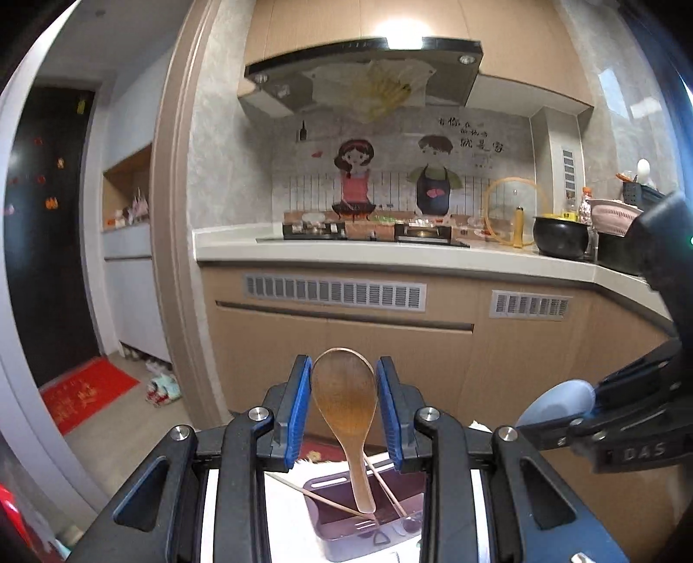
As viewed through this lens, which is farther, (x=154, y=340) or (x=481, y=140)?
(x=154, y=340)

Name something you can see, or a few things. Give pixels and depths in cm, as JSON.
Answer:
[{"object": "wooden rice spoon", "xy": [344, 398], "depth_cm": 11.8}, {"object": "box", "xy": [329, 514], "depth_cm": 26.9}, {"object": "blue spoon", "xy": [553, 403], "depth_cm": 11.6}]

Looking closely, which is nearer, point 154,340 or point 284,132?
point 284,132

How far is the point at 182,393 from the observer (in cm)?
95.0

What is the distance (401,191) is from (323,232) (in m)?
0.47

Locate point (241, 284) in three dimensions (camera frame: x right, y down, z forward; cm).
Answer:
(-35.7, -3.4, 86.9)

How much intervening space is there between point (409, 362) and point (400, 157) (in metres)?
0.94

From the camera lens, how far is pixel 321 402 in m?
0.12

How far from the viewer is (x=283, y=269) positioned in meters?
0.81

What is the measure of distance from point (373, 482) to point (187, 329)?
33.21 inches

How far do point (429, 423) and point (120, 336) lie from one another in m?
2.30

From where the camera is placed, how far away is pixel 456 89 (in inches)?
32.86

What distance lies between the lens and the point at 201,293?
91.3cm

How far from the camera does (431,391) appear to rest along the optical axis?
79.1 centimetres

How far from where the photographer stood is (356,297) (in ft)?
2.54

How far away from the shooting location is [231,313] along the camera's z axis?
0.91 meters

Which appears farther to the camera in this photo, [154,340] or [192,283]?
[154,340]

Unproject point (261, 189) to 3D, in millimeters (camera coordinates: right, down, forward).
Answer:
(-426, -535, 1246)
